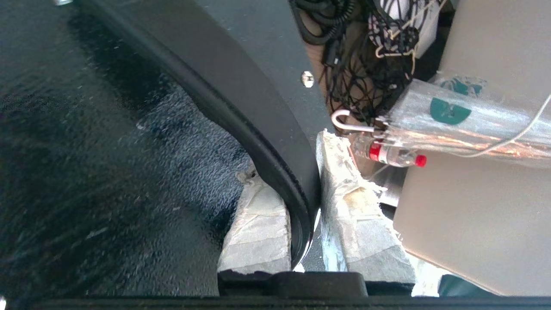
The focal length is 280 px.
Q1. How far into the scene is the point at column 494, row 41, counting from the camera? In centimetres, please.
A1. approx. 76.1 centimetres

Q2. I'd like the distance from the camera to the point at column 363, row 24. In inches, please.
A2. approx. 28.5 inches

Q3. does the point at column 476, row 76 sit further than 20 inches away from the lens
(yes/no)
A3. yes

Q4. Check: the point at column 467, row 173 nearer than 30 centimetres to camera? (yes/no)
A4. no

